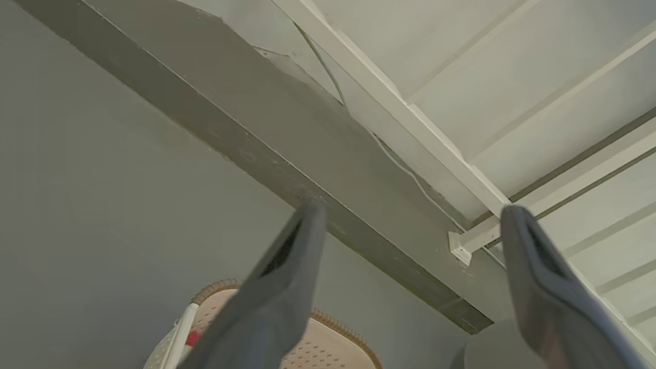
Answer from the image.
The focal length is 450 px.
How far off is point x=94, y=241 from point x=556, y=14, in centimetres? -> 99.1 centimetres or so.
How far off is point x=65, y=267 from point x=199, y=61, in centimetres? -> 42.1 centimetres or so.
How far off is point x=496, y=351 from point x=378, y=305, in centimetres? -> 24.8 centimetres or so.
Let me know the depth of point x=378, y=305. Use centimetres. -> The camera is 88.1 centimetres from point x=378, y=305.
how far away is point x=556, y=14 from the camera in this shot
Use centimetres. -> Roughly 93.8 centimetres from the viewpoint.
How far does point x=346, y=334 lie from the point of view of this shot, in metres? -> 0.581 metres from the camera.
